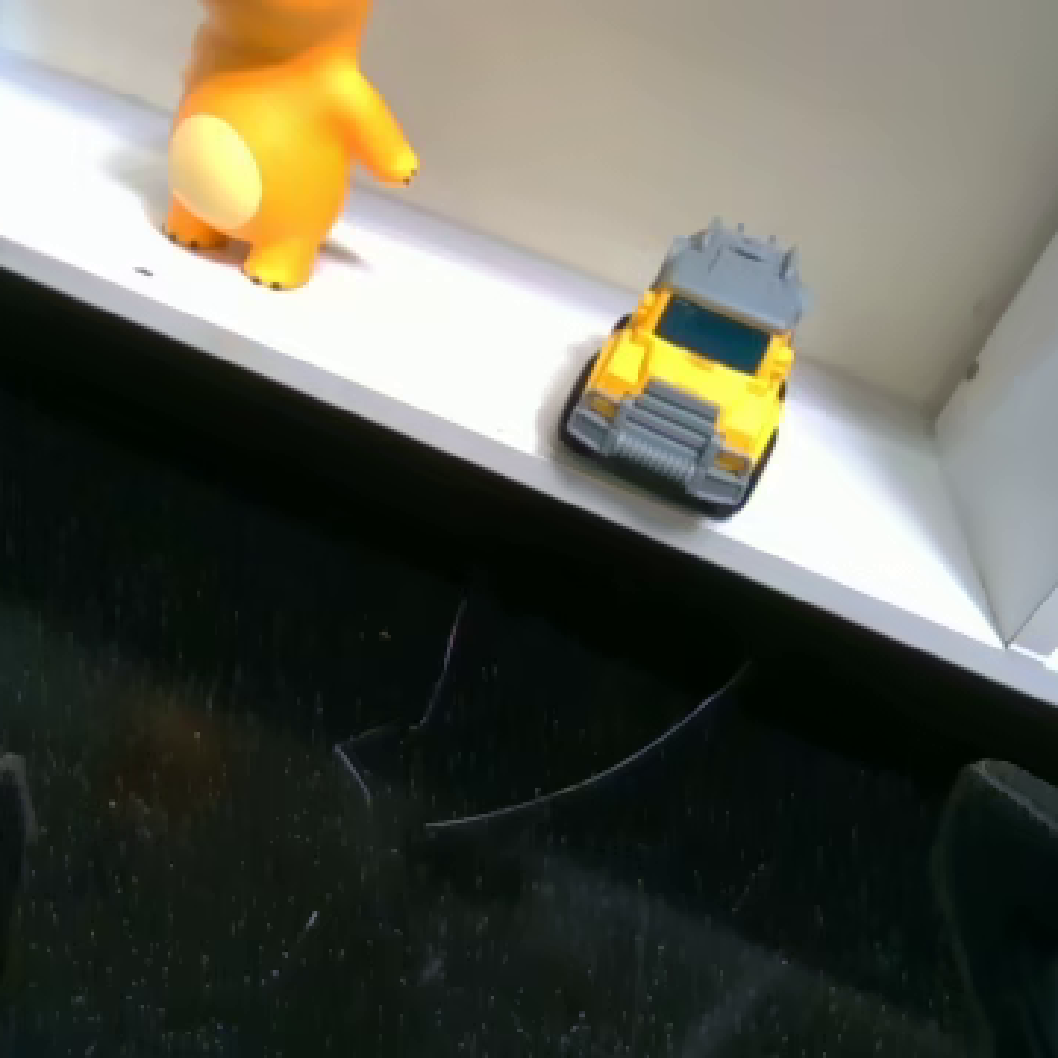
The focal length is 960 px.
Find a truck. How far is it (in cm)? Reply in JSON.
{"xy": [692, 371], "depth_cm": 27.8}
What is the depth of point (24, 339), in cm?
46.1
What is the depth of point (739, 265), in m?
0.290
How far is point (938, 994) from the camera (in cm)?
29.5
